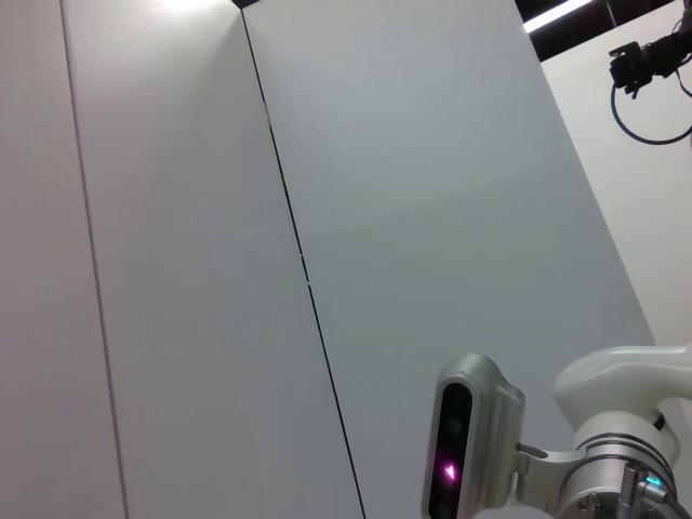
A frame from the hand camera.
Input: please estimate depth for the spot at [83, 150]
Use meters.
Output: 0.610
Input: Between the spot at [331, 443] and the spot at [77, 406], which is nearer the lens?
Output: spot at [77, 406]
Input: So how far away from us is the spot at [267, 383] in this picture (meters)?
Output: 0.738
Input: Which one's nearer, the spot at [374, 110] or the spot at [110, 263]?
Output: spot at [110, 263]
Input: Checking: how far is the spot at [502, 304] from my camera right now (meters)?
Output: 0.819
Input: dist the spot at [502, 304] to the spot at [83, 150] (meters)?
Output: 0.508
